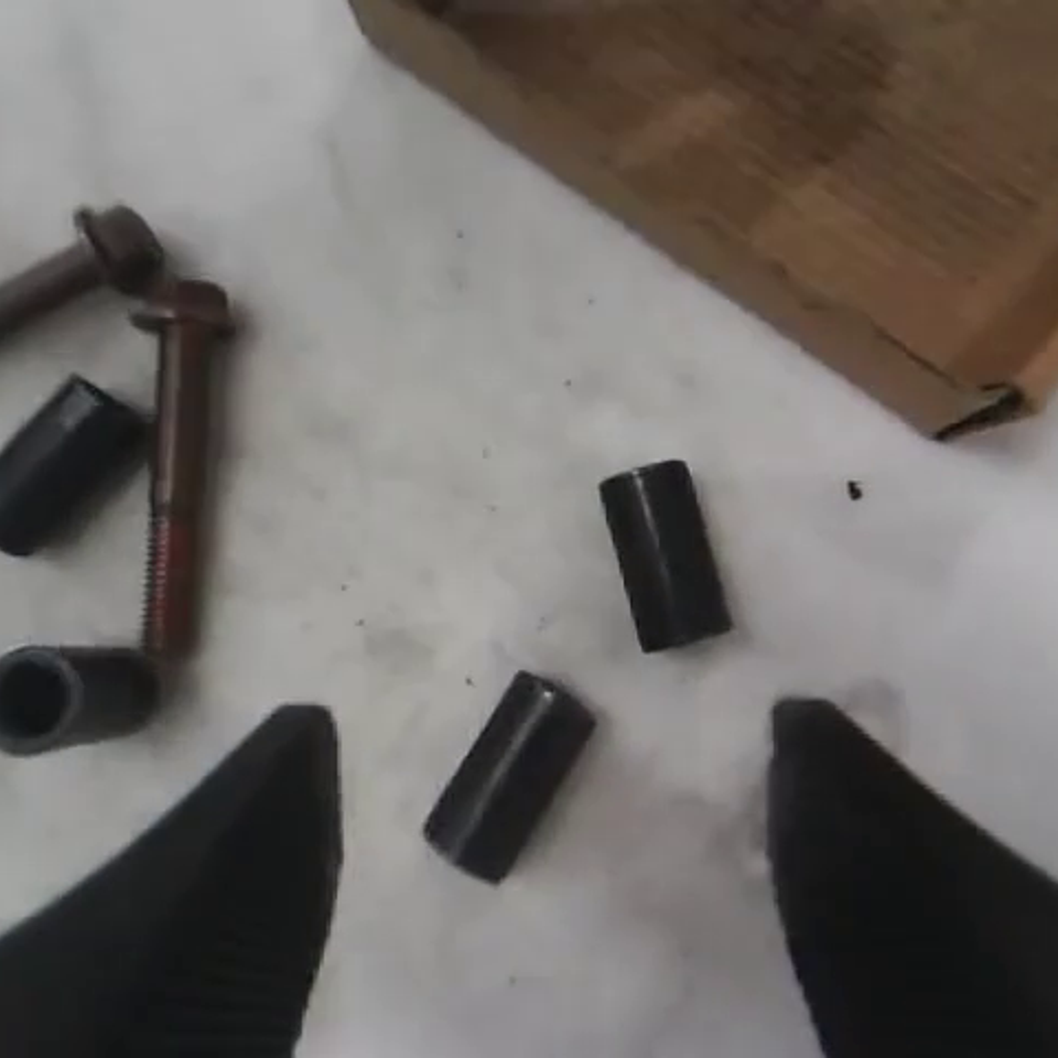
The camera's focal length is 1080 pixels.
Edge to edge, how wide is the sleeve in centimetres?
Around 1.8 centimetres
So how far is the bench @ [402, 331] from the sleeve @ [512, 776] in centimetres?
Around 9.4 centimetres
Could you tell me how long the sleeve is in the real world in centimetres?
Around 3.6 centimetres
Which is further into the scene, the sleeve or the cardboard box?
The cardboard box
